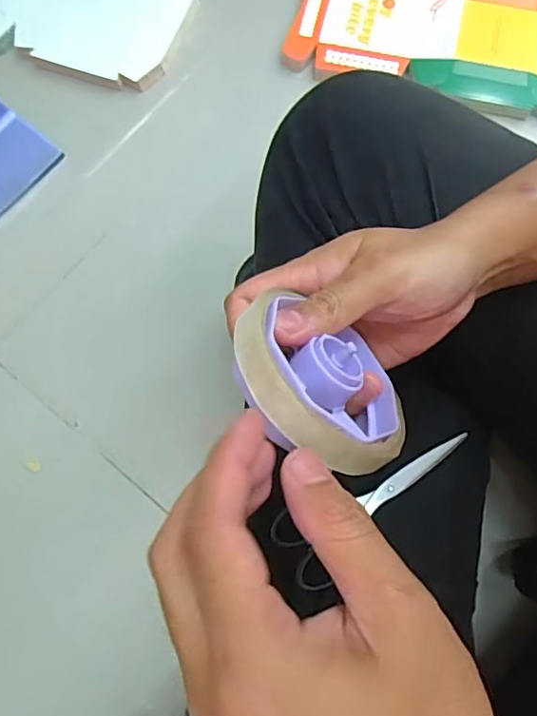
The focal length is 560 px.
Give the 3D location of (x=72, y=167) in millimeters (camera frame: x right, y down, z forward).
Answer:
(-223, -221, 664)

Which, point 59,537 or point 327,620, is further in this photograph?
point 59,537

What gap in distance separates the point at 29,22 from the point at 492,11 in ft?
1.773

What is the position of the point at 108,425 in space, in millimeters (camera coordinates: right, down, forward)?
(-152, 64, 575)

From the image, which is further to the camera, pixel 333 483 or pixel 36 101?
pixel 36 101

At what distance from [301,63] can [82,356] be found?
401mm

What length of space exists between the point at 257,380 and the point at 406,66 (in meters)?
0.538

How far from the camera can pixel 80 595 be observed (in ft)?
1.872

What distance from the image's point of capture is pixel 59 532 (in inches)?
22.91

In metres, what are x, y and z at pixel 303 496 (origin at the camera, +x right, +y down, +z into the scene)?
(0.012, 0.045, 0.188)

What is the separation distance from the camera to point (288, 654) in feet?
0.503

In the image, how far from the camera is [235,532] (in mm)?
172

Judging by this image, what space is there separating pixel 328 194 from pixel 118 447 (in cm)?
34.0

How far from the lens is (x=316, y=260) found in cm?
25.8

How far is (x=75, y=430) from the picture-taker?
57.0 cm

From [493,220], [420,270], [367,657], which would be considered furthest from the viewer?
[493,220]

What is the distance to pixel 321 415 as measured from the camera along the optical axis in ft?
0.678

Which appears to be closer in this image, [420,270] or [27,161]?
[420,270]

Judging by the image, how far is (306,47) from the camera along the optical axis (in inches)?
24.07

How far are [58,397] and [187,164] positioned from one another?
31.4 cm

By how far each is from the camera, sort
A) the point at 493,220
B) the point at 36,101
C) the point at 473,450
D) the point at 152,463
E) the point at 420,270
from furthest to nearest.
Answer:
the point at 36,101 → the point at 152,463 → the point at 473,450 → the point at 493,220 → the point at 420,270

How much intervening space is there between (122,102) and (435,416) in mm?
502

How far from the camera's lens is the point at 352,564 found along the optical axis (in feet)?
0.566
